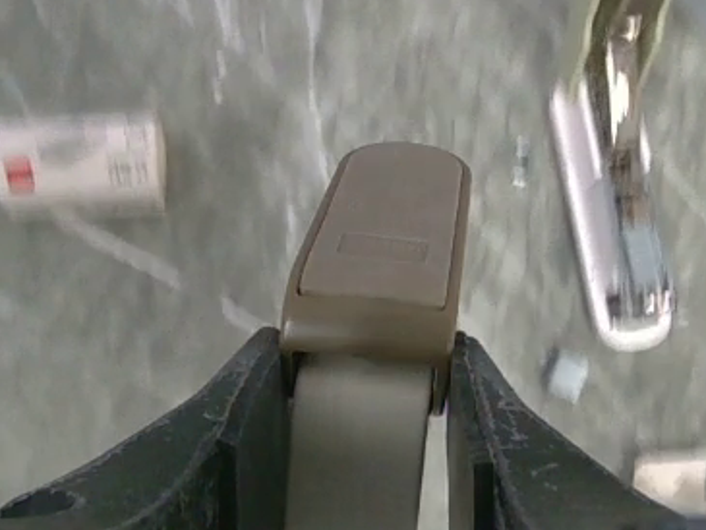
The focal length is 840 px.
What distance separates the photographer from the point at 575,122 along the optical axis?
30.7 cm

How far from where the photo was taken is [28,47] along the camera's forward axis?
12.57 inches

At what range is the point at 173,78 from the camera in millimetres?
321

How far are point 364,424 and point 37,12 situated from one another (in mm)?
260

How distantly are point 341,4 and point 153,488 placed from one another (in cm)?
27.8

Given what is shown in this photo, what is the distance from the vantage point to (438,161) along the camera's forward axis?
169mm

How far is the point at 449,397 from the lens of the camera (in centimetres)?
12.8

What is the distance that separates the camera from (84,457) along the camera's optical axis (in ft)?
0.971

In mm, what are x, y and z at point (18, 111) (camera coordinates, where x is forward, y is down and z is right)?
(315, -57, -123)

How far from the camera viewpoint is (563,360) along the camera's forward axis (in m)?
0.310

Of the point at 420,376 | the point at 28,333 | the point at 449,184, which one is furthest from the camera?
the point at 28,333

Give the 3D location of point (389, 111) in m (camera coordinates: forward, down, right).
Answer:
(0.323, -0.060, 0.015)

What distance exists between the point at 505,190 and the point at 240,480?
25.3 centimetres

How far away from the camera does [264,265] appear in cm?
31.0

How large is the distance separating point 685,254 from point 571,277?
4.8cm

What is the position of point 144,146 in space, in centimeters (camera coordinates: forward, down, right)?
(29.5, -4.1, -7.2)

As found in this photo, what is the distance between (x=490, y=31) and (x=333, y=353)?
23.7 cm

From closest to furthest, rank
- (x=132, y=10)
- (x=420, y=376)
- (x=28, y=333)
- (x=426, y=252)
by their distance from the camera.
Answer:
(x=420, y=376), (x=426, y=252), (x=28, y=333), (x=132, y=10)

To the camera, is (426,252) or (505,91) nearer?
(426,252)

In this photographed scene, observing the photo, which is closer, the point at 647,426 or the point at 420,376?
the point at 420,376

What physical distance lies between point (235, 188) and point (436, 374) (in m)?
0.199

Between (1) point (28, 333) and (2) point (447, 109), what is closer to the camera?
(1) point (28, 333)

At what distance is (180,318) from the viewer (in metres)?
0.306
